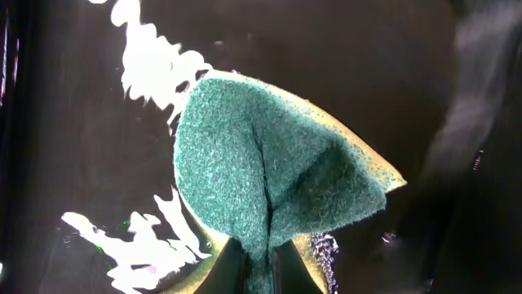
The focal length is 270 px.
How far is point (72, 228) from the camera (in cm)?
10.4
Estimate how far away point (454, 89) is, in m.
0.10
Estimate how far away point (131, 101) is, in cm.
9.7
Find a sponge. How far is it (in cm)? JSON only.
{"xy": [276, 183], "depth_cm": 9.3}
